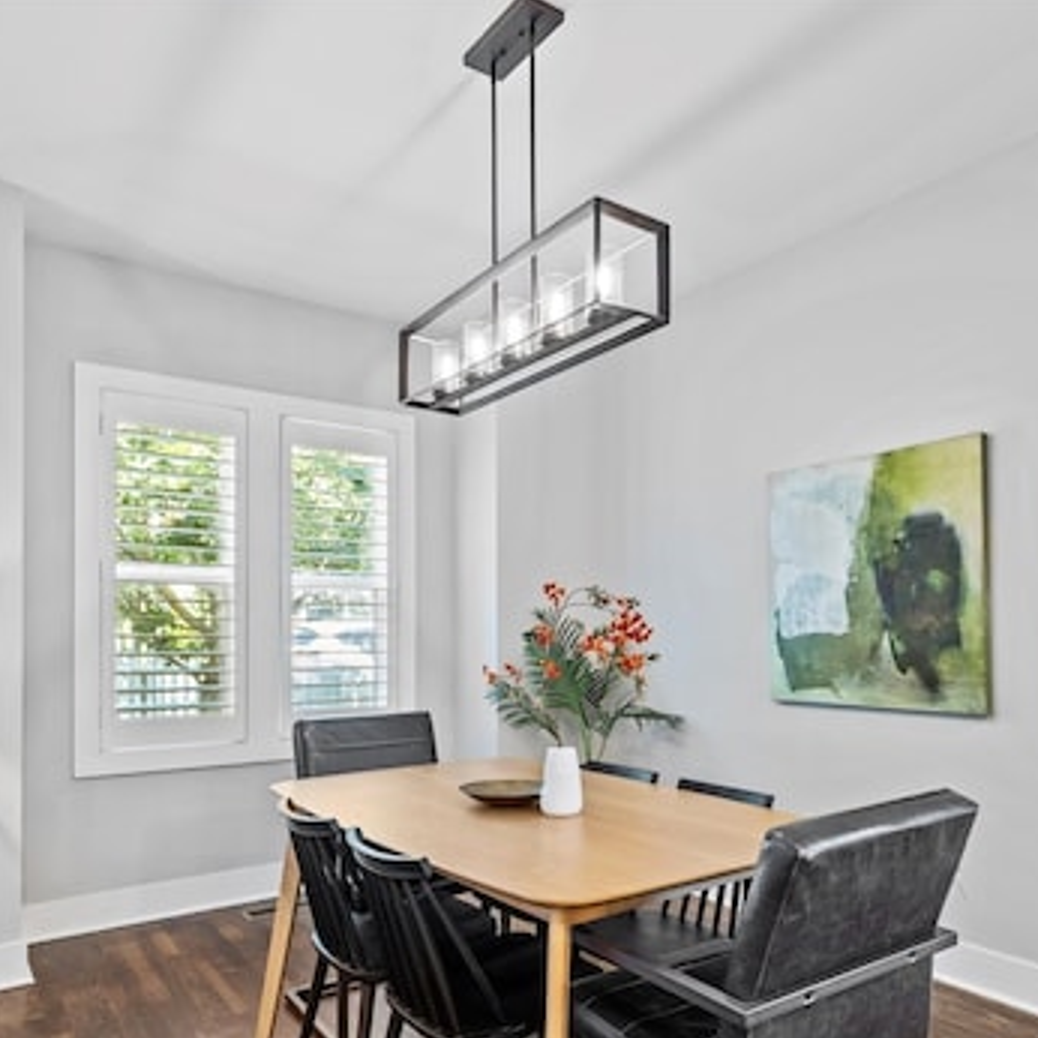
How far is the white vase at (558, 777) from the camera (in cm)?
256.6
